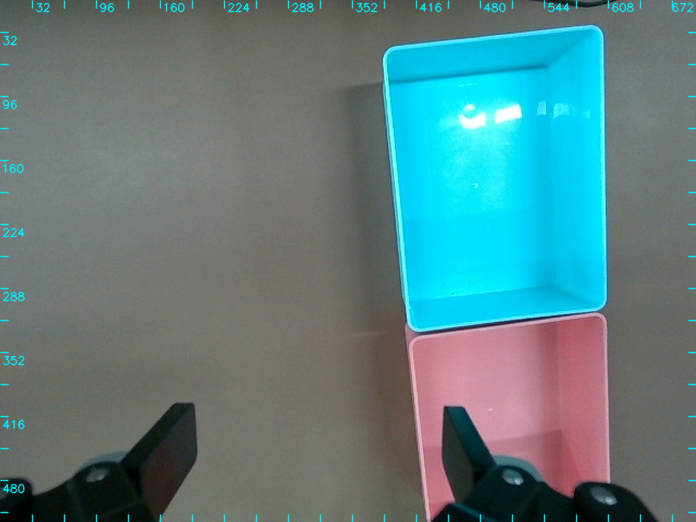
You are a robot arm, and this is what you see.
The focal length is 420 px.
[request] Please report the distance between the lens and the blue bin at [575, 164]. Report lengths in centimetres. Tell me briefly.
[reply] Somewhere near 51.3 centimetres.
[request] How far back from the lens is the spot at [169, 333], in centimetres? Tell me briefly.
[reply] 59.1 centimetres.
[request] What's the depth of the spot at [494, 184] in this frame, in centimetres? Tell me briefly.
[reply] Its depth is about 56.7 centimetres.
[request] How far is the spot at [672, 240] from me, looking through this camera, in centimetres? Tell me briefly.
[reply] 58.3 centimetres, roughly.
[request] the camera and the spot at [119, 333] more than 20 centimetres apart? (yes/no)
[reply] Yes
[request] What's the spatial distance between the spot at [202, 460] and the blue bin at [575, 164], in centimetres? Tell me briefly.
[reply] Roughly 65.7 centimetres in a straight line.
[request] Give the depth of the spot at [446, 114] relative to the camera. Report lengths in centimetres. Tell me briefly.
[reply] Somewhere near 55.2 centimetres.
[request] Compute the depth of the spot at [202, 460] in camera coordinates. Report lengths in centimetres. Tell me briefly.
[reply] It's roughly 62.3 centimetres from the lens.
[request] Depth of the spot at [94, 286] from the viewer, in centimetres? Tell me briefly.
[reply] Somewhere near 57.9 centimetres.
